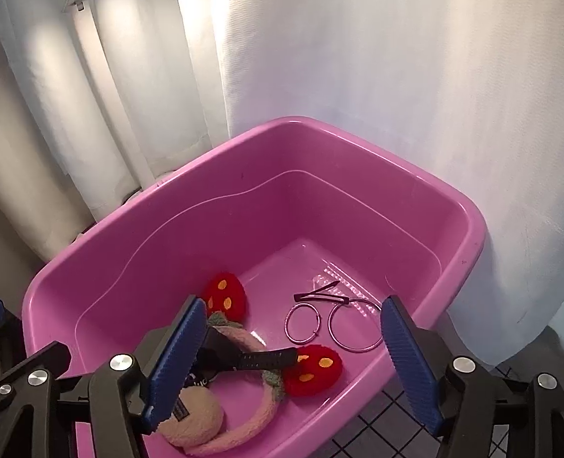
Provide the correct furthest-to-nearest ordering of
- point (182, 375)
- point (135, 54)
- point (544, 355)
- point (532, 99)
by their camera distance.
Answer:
point (135, 54), point (544, 355), point (532, 99), point (182, 375)

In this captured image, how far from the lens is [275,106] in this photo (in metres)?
0.313

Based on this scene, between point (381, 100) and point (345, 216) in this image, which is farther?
point (345, 216)

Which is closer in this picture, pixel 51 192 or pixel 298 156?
pixel 298 156

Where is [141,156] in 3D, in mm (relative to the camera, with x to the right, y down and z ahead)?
(-242, -125, 486)

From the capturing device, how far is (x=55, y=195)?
455mm

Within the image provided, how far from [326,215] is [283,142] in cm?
10.3

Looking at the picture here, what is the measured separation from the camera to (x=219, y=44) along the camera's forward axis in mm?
256

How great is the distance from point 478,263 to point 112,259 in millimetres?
329

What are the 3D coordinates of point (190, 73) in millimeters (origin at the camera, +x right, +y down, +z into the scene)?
(-154, -258, 454)

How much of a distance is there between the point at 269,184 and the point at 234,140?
0.241 feet

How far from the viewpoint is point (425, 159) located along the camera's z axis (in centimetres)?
26.5

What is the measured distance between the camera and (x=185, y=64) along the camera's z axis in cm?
43.9

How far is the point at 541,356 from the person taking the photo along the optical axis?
0.761ft

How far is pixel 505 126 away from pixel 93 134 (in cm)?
51.5

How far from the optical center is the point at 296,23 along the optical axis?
23.7 centimetres

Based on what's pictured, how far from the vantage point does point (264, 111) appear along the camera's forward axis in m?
0.316

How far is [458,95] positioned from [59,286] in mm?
380

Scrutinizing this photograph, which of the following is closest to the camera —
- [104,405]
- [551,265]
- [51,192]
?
[104,405]

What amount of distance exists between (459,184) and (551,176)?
4.59 inches

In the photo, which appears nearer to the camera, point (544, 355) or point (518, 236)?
point (518, 236)

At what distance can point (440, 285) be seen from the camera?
0.174 meters

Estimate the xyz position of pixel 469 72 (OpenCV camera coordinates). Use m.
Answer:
(0.128, -0.108, 0.165)
